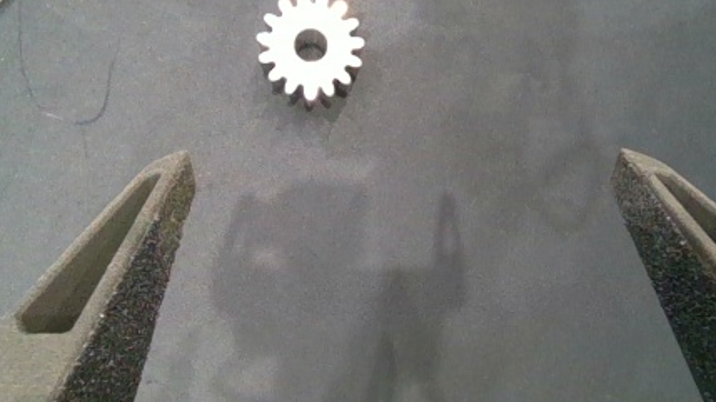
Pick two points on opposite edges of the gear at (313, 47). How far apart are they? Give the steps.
Real size: about 4.8 cm
Opposite edges: (265, 23), (356, 68)
Size in pixels = sqrt((356 - 265)^2 + (68 - 23)^2) = 102 px
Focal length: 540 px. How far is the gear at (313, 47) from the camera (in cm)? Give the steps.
Distance = focal length * real size / size in pixels = 540 * 4.8 / 102 = 25.4 cm
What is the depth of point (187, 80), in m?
0.279
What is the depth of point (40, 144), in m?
0.274
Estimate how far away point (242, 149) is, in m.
0.281
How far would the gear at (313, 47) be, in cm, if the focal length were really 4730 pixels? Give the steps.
Distance = focal length * real size / size in pixels = 4730 * 4.8 / 102 = 222.6 cm
